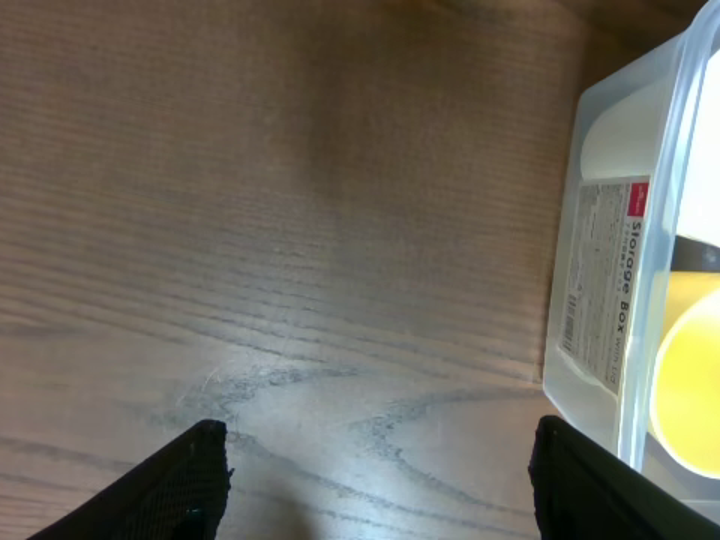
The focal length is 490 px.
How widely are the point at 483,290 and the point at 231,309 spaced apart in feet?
0.43

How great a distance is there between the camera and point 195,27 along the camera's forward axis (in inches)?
9.00

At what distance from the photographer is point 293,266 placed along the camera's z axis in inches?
9.78

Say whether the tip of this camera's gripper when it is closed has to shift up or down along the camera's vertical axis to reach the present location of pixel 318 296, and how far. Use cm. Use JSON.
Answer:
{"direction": "up", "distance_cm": 2.0}

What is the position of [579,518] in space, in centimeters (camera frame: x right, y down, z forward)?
(3.1, 3.5, 6.7)

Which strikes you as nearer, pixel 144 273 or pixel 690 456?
pixel 690 456

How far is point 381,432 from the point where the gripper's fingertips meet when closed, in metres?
0.18

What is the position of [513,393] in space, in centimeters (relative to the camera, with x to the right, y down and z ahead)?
(8.5, 6.8, 26.5)

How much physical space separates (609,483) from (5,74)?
11.14 inches

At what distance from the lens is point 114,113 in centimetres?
23.2

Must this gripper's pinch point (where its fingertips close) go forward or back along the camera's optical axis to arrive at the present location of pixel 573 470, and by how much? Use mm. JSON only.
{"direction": "back", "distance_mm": 25}

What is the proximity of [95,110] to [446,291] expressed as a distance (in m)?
0.19

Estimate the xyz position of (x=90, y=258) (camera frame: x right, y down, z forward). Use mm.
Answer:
(-133, -6, 242)

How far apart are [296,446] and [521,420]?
12.5 centimetres

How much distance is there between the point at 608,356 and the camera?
0.19 meters

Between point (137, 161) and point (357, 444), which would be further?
point (357, 444)

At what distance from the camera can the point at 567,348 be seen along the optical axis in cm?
23.8

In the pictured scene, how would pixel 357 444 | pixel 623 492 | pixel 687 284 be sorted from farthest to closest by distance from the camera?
pixel 357 444 > pixel 687 284 > pixel 623 492

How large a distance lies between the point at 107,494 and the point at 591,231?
8.33 inches

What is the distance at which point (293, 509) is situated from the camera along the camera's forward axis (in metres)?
0.27

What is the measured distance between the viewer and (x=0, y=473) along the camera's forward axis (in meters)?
0.26

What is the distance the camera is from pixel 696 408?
190 mm

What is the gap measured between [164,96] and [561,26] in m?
0.20

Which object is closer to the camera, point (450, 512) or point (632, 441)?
point (632, 441)

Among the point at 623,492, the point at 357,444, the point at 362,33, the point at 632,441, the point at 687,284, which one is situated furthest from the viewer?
the point at 357,444

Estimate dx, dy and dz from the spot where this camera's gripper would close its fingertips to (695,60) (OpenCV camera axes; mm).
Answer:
(107, -102, 59)

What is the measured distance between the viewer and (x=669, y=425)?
0.18m
